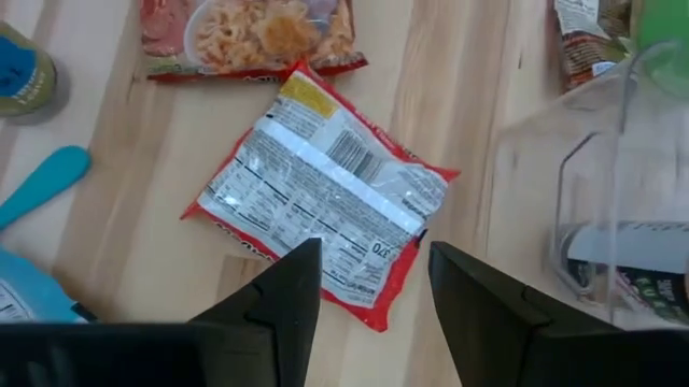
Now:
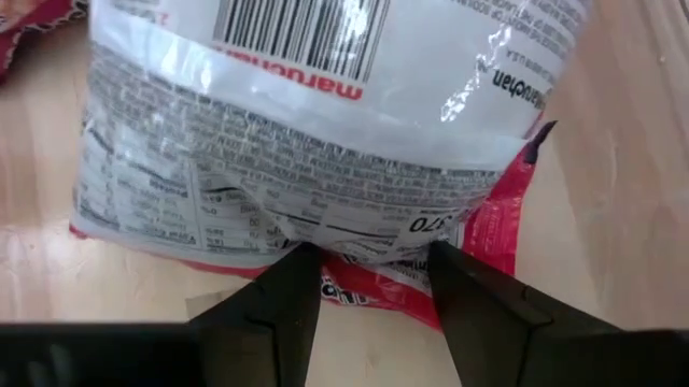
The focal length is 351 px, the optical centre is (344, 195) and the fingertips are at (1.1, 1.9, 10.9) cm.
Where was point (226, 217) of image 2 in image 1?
[293, 222]
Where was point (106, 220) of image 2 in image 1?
[231, 206]
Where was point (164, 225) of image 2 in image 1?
[260, 216]
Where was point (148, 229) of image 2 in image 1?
[249, 216]
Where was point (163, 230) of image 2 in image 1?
[257, 219]
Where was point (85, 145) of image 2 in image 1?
[241, 172]
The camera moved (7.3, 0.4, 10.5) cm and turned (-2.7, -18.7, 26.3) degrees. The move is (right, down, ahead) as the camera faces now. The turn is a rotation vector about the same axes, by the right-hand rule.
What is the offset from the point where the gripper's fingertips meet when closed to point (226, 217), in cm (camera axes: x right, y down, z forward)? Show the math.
Match in image 1: (293, 222)
Lens distortion: small
With the camera's turn undone = (293, 222) rotated by (2.7, 18.7, -26.3) degrees = (418, 200)
Disparity in x = 418 − 226 = 192 px
Pixels from centre = 418 − 344 = 74 px
Depth = (focal length × move right − pixels from centre × move ahead) / disparity = (351 × 7.3 − 74 × 10.5) / 192 = (2562.3 − 777) / 192 = 1785.3 / 192 = 9.3 cm
Right of the camera = (x − centre x) × depth / focal length = (226 − 344) × 9.3 / 351 = -3.1 cm
Down from the camera = (y − centre y) × depth / focal length = (217 − 195) × 9.3 / 351 = 0.6 cm
From the fingertips = (right, down, depth) − fingertips = (-3.1, 0.6, 9.3) − (1.1, 1.9, 10.9) = (-4.2, -1.3, -1.6) cm
Would the fingertips close on that exact spot? maybe
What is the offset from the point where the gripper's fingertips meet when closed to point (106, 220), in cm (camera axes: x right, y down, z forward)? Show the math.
Match in image 1: (231, 206)
Lens distortion: small
With the camera's turn undone = (231, 206) rotated by (2.7, 18.7, -26.3) degrees = (358, 211)
Disparity in x = 358 − 106 = 252 px
Pixels from centre = 358 − 344 = 14 px
Depth = (focal length × move right − pixels from centre × move ahead) / disparity = (351 × 7.3 − 14 × 10.5) / 252 = (2562.3 − 147) / 252 = 2415.3 / 252 = 9.6 cm
Right of the camera = (x − centre x) × depth / focal length = (106 − 344) × 9.6 / 351 = -6.5 cm
Down from the camera = (y − centre y) × depth / focal length = (220 − 195) × 9.6 / 351 = 0.7 cm
From the fingertips = (right, down, depth) − fingertips = (-6.5, 0.7, 9.6) − (1.1, 1.9, 10.9) = (-7.6, -1.2, -1.3) cm
Would the fingertips close on that exact spot? no
